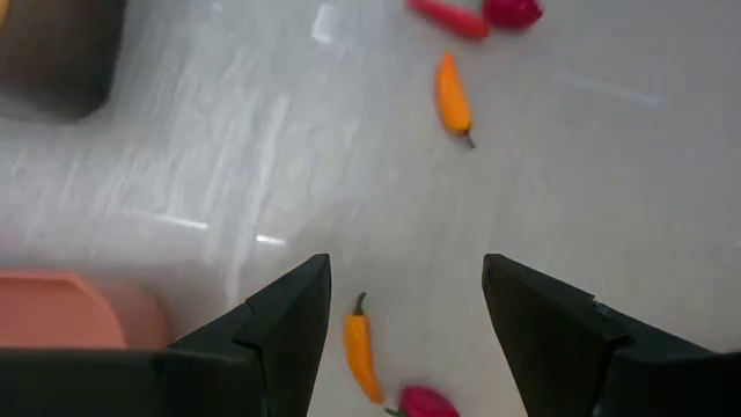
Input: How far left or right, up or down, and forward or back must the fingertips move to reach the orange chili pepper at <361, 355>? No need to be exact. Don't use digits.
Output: Left: two centimetres, down: nine centimetres and forward: seven centimetres
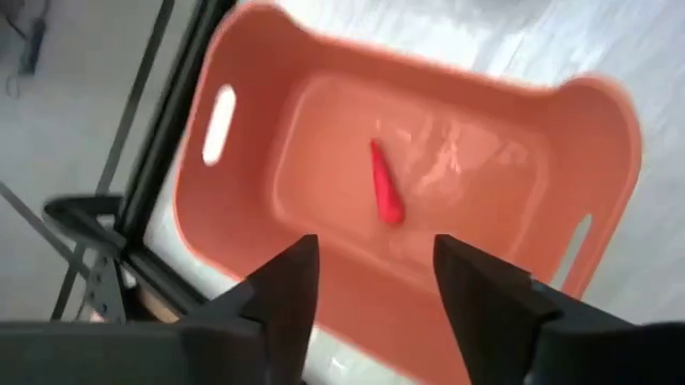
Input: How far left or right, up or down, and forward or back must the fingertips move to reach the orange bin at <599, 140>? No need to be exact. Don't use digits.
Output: Right: nine centimetres, up: three centimetres and forward: four centimetres
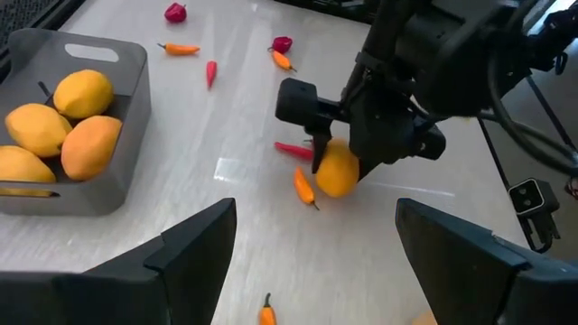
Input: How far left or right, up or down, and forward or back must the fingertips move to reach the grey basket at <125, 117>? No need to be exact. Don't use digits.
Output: Left: eighteen centimetres, up: zero centimetres and forward: nineteen centimetres
